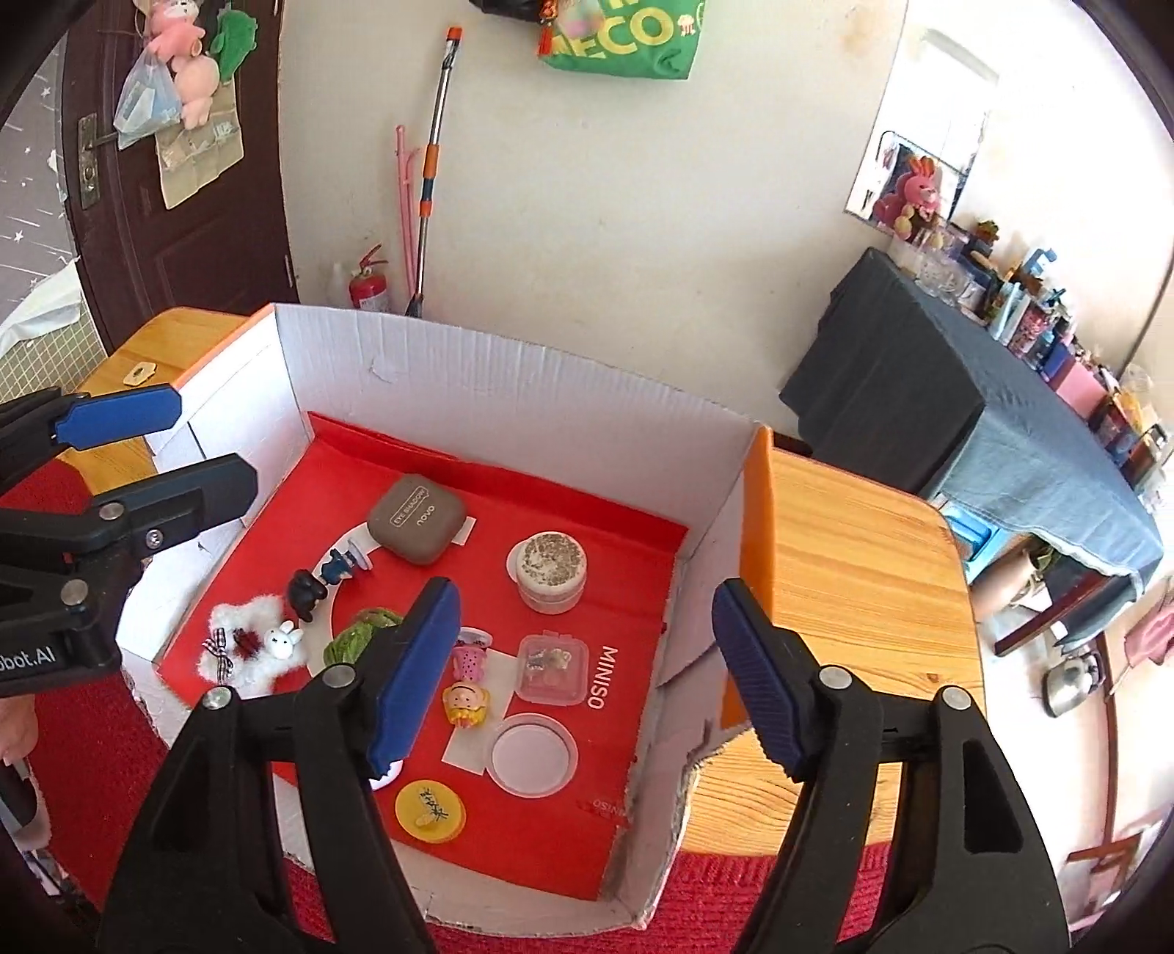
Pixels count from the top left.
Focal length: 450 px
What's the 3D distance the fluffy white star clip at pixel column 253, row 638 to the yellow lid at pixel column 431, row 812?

11.9 centimeters

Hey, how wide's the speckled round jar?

3.7 centimeters

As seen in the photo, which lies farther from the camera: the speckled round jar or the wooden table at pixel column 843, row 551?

The wooden table

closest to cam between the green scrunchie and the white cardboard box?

The green scrunchie

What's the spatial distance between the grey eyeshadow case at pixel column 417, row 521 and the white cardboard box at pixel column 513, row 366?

9.7 centimeters

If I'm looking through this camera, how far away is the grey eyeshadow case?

23.0 centimeters

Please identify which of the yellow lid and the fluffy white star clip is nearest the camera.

The yellow lid

